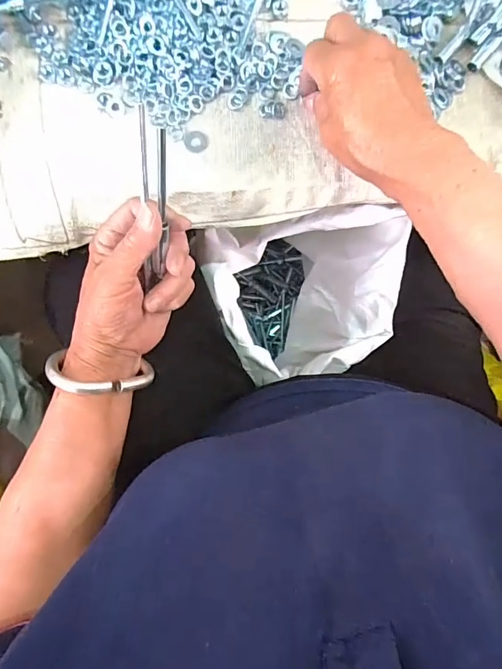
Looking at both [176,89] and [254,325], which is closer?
[176,89]

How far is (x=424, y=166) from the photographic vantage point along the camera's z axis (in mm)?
284

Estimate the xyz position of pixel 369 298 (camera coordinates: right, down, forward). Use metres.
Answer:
(0.142, -0.044, 0.517)

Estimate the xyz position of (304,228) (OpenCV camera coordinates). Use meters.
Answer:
(0.060, -0.119, 0.482)

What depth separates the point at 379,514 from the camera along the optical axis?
0.220 metres

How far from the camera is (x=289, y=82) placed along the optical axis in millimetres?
364

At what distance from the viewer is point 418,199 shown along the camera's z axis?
0.290m

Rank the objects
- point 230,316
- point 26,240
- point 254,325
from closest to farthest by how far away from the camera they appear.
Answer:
point 26,240, point 230,316, point 254,325

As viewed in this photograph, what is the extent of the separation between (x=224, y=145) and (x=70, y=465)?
0.918ft

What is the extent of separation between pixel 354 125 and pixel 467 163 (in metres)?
0.078

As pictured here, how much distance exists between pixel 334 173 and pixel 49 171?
23.3 centimetres

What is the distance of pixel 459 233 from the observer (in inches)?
10.88

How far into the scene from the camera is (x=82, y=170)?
0.349m

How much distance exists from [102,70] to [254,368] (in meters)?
0.341

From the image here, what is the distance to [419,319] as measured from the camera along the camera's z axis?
0.542 metres

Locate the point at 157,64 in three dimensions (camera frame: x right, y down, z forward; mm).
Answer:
(-77, -221, 350)

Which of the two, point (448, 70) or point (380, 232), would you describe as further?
point (380, 232)

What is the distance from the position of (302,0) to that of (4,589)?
50.0 cm

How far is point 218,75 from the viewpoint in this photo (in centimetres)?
35.7

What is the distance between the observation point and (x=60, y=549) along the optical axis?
0.967 feet

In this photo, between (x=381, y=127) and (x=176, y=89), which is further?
(x=176, y=89)

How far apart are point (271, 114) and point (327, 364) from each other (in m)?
0.292

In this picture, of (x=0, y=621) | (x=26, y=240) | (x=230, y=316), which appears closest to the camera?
(x=0, y=621)
